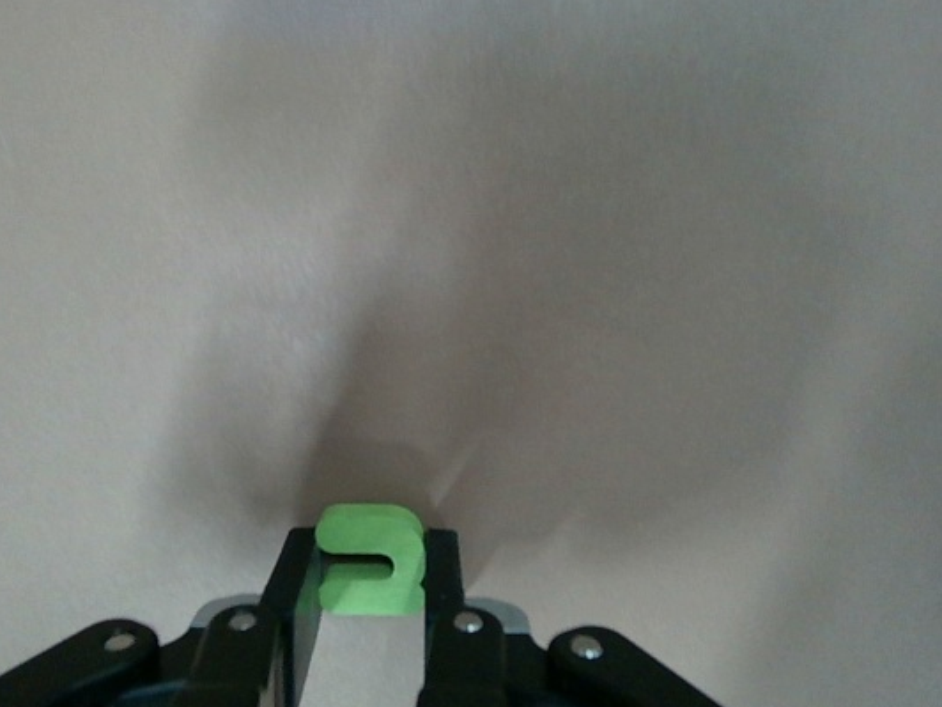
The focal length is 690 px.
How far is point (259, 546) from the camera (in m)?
0.160
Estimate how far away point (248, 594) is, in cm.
16.1
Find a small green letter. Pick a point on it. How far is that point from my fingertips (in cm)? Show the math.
Where the fingertips would meet: at (371, 589), depth: about 16.4 cm
Small green letter: at (356, 530), depth: about 14.9 cm
Forward = object depth - fingertip depth = 14.9 - 16.4 = -1.5 cm
Right of the fingertips: about -0.2 cm
Down from the fingertips: about -1.9 cm
Total distance = sqrt(forward^2 + right^2 + down^2) = sqrt((-1.5)^2 + (-0.2)^2 + (-1.9)^2) = 2.4 cm
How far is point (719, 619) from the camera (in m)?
0.158
